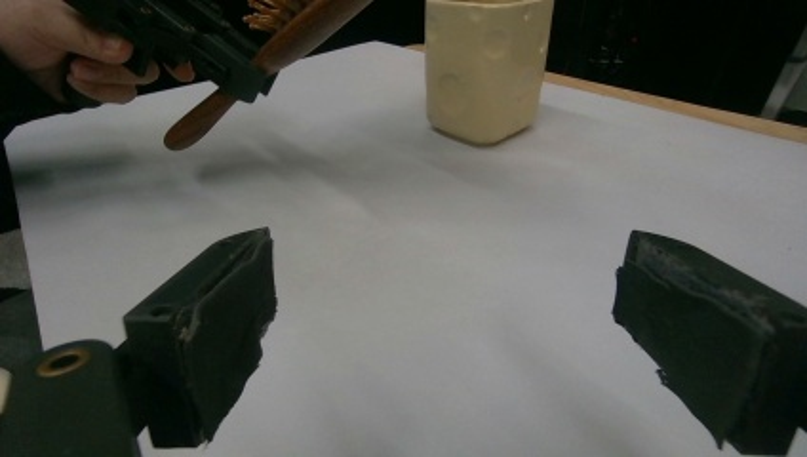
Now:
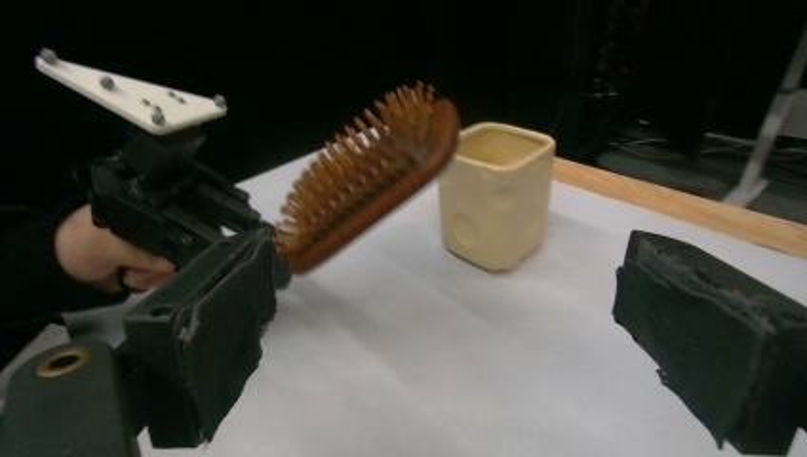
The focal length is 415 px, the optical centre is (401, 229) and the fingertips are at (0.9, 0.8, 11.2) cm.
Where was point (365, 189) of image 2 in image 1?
out of view
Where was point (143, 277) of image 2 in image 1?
[91, 75]
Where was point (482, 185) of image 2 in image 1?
[471, 30]
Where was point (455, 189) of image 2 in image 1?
[442, 43]
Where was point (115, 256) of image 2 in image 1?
[58, 32]
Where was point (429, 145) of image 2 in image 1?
out of view
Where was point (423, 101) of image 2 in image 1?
out of view
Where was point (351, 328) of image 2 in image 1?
[320, 179]
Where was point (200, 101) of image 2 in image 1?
out of view
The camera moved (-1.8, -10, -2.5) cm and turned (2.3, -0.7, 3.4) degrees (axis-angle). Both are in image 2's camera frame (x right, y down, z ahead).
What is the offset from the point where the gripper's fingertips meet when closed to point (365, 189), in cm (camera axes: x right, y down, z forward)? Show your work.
Match in image 1: out of view, so can't triangulate
Estimated depth ≈ 20.3 cm
Right of the camera = (x - centre x) × depth / focal length = (365 - 401) × 20.3 / 415 = -1.8 cm
Down from the camera = (y - centre y) × depth / focal length = (189 - 229) × 20.3 / 415 = -2.0 cm
Offset = (right, down, depth) - fingertips = (-1.8, -2.0, 20.3) - (0.9, 0.8, 11.2) = (-2.7, -2.8, 9.1) cm
Would the fingertips close on that exact spot? no
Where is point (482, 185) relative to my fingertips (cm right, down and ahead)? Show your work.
Match in image 1: (471, 30)
Lens distortion: small
Corrected for the turn = (471, 30) rotated by (-2.3, 0.7, -3.4) degrees = (464, 46)
Disparity in y = 46 - 185 = -139 px
Pixels from centre = 46 - 229 = -183 px
Depth = (focal length × move down - pixels from centre × move ahead) / disparity = (415 × (-10) - (-183) × (-2.5)) / (-139) = (-4150 - 457.5) / (-139) = -4607.5 / (-139) = 33.1 cm
Right of the camera = (x - centre x) × depth / focal length = (482 - 401) × 33.1 / 415 = 6.5 cm
Down from the camera = (y - centre y) × depth / focal length = (185 - 229) × 33.1 / 415 = -3.5 cm
Offset = (right, down, depth) - fingertips = (6.5, -3.5, 33.1) - (0.9, 0.8, 11.2) = (5.6, -4.3, 21.9) cm
Would the fingertips close on that exact spot? no
